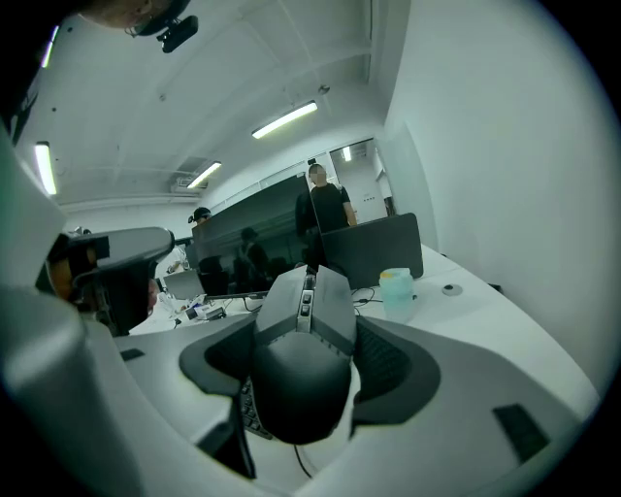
Answer this for the image: the pale green jar at x=397, y=291 closer to the camera than the spot at pixel x=278, y=212? (yes/no)
yes

Camera distance of the spot at pixel x=319, y=203 in feet?
5 ft

How far away from the viewer does the spot at pixel x=424, y=207 sit in feet?
6 ft

I want to know how far the spot at pixel x=378, y=168 is from the camera. Report lengths in feet.
8 ft

Which is farther from the spot the photo was taken from, the spot at pixel x=255, y=144 or the spot at pixel x=220, y=128?
the spot at pixel x=255, y=144

